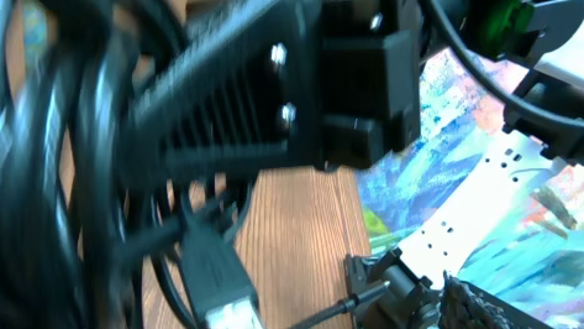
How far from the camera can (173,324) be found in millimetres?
536

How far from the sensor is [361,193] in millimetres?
1176

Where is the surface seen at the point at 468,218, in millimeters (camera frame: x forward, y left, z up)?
(462, -192, -59)

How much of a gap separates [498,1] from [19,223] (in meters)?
0.228

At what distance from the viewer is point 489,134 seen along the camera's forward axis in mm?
1071

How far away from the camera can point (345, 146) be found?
0.148 metres

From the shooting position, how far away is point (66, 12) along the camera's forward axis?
7.8 cm

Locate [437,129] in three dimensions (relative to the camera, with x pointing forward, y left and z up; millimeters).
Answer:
(1065, -369, 91)

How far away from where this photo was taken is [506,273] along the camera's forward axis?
1.359 metres

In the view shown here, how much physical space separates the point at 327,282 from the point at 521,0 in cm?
55.0

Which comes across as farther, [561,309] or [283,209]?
[561,309]

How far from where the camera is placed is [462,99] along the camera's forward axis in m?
1.021

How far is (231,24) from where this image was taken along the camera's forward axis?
12.3cm

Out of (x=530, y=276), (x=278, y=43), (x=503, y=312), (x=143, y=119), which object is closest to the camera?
(x=503, y=312)

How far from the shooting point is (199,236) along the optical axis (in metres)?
0.115

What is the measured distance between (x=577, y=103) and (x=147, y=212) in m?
0.419

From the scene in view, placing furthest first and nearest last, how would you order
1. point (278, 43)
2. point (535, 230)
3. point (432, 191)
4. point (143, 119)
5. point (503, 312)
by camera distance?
1. point (535, 230)
2. point (432, 191)
3. point (278, 43)
4. point (143, 119)
5. point (503, 312)

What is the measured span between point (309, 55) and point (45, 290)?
0.107 meters

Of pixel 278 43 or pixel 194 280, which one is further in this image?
pixel 278 43

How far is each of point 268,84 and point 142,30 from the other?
0.044m

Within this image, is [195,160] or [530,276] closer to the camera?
[195,160]

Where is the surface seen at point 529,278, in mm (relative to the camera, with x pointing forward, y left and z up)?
(1371, -755, -366)

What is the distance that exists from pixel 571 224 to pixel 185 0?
4.025ft
